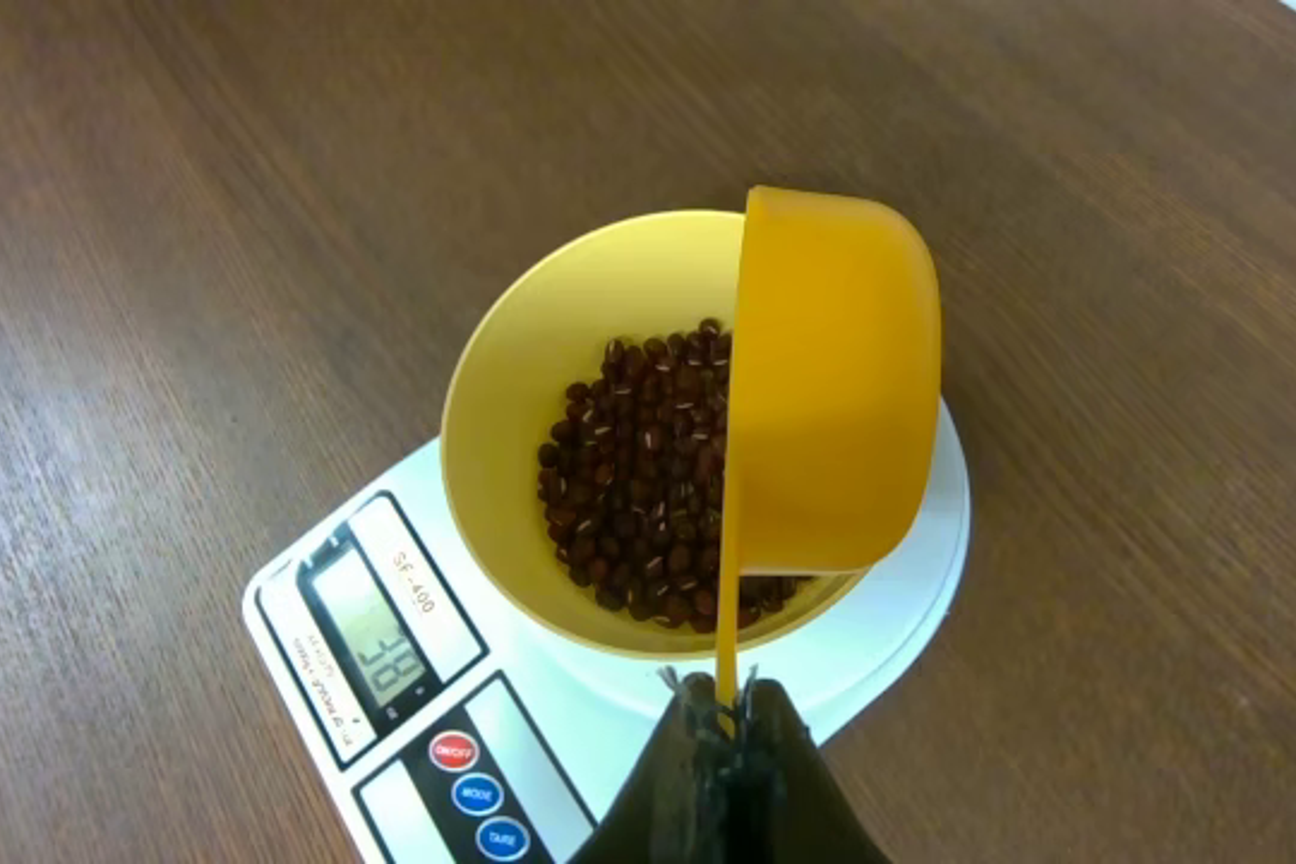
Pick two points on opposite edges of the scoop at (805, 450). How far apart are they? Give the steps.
Physical size ≈ 2.8 cm
Endpoints: (729, 446), (930, 458)
Apparent size = sqrt((930 - 729)^2 + (458 - 446)^2) = 201 px
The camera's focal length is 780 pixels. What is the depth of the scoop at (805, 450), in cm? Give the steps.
Distance = focal length * physical size / apparent size = 780 * 2.8 / 201 = 10.9 cm
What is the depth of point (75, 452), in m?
0.294
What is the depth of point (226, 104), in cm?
36.3
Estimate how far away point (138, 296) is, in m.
0.321
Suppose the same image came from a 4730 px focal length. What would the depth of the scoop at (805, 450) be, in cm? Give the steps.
Distance = focal length * physical size / apparent size = 4730 * 2.8 / 201 = 65.9 cm
